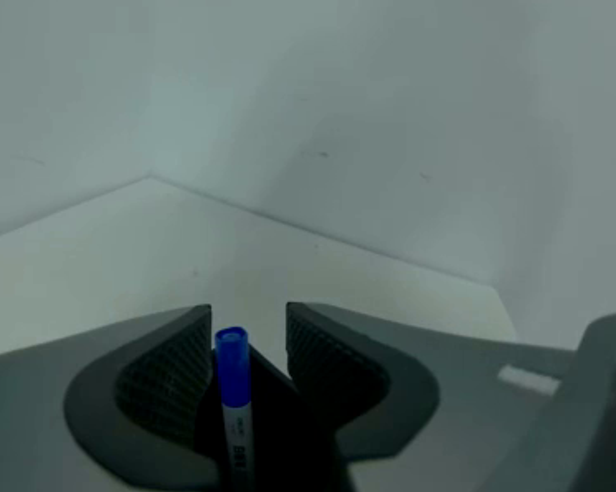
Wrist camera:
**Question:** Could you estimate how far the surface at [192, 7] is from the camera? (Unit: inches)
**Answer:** 12.2 inches

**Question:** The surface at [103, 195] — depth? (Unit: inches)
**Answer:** 15.9 inches

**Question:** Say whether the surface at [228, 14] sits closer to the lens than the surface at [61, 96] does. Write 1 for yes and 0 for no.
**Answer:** 0

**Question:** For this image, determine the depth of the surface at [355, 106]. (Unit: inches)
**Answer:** 14.5 inches

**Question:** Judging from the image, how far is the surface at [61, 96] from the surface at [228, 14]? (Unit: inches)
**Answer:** 13.5 inches

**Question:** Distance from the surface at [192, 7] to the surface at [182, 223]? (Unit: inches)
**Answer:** 17.3 inches

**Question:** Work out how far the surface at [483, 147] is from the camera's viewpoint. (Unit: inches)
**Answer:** 14.0 inches

